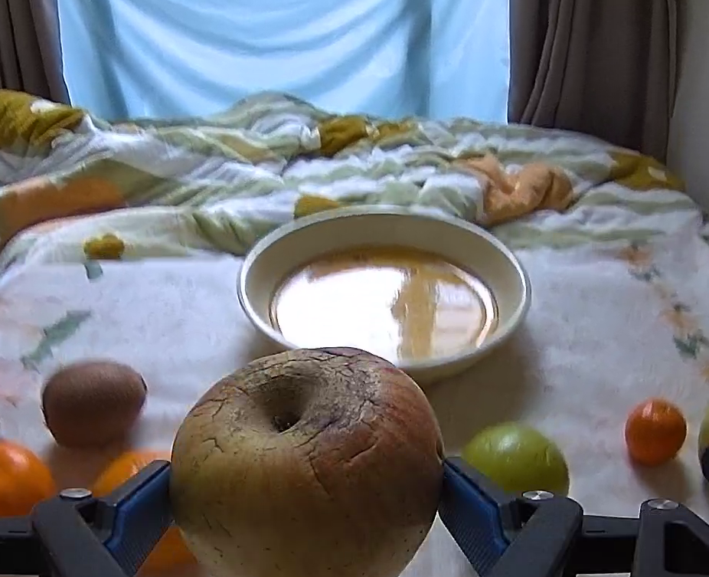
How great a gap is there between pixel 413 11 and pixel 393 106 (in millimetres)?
289

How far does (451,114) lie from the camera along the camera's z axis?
1.613 meters

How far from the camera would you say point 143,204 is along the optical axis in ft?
3.197

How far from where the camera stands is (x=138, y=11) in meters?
1.440

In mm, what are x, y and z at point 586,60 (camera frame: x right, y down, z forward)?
(613, -604, 1333)

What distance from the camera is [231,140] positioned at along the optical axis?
1.137 meters

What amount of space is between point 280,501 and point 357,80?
1583 mm

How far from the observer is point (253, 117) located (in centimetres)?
129.3

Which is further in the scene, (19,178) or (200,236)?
(19,178)

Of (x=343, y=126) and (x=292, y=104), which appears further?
(x=292, y=104)

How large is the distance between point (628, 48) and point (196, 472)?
156.8cm

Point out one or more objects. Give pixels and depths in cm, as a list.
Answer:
- kiwi [94,402]: 28.6 cm
- rumpled flowered blanket [155,172]: 97.8 cm
- large wrinkled brown-yellow apple [306,479]: 11.0 cm

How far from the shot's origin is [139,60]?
4.980 ft

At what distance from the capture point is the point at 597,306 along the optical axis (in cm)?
41.1

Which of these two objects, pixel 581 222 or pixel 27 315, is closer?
pixel 27 315

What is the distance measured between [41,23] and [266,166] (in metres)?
0.833

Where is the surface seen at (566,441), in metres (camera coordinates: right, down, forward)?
(0.122, 0.084, 0.301)

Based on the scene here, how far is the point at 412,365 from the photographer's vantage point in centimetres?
30.3
